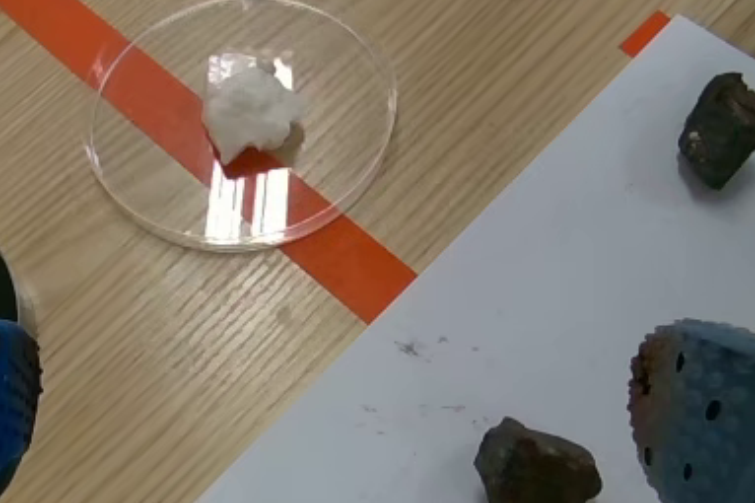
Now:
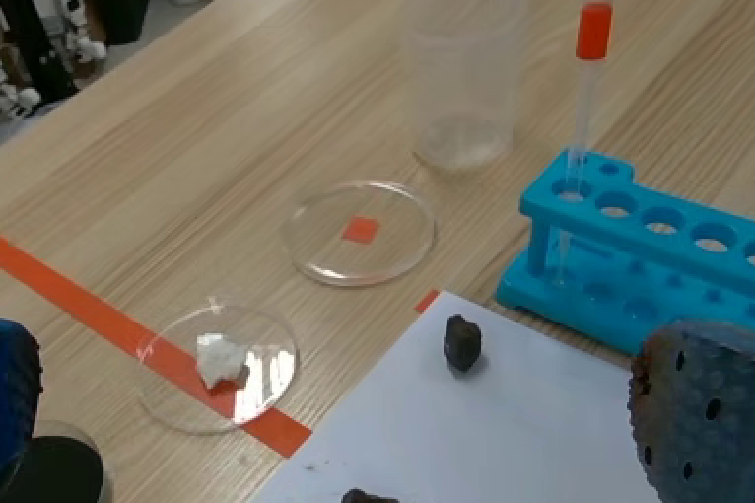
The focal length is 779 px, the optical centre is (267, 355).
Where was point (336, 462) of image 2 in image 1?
[459, 343]
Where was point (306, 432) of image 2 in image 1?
[405, 275]
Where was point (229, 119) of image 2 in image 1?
out of view
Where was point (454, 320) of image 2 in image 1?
[727, 85]
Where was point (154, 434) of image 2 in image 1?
[119, 243]
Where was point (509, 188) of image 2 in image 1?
out of view
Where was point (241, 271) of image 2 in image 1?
out of view
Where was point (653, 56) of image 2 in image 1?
out of view
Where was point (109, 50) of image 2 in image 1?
out of view
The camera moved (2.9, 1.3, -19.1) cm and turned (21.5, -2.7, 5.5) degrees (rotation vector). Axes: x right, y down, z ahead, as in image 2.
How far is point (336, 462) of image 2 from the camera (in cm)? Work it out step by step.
Match in image 1: (459, 343)
Lens distortion: small
With the camera's turn undone = (459, 343) rotated by (-21.5, 2.7, -5.5) degrees = (525, 627)
Parallax in x = 525 − 336 = 189 px
Pixels from centre = 525 − 267 = 258 px
Depth = (focal length × move right − pixels from centre × move ahead) / parallax = (779 × 2.9 − 258 × (-19.1)) / 189 = (2259.1 − (-4927.8)) / 189 = 7186.9 / 189 = 38.0 cm
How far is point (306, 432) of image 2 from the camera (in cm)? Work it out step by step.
Match in image 1: (405, 275)
Lens distortion: small
With the camera's turn undone = (405, 275) rotated by (-21.5, 2.7, -5.5) degrees = (454, 558)
Parallax in x = 454 − 306 = 148 px
Pixels from centre = 454 − 267 = 187 px
Depth = (focal length × move right − pixels from centre × move ahead) / parallax = (779 × 2.9 − 187 × (-19.1)) / 148 = (2259.1 − (-3571.7)) / 148 = 5830.8 / 148 = 39.4 cm
